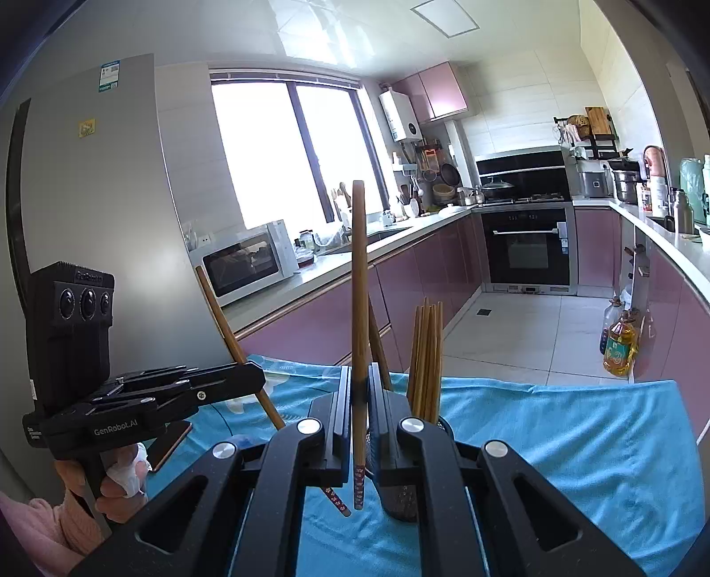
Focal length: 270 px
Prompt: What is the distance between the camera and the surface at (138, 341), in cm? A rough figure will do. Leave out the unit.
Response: 51

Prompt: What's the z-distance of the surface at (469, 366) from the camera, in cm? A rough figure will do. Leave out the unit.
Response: 152

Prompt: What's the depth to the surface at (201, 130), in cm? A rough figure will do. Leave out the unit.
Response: 108

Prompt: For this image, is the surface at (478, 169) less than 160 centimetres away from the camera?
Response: No

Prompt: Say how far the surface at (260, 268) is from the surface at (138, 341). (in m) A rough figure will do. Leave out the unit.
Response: 0.60

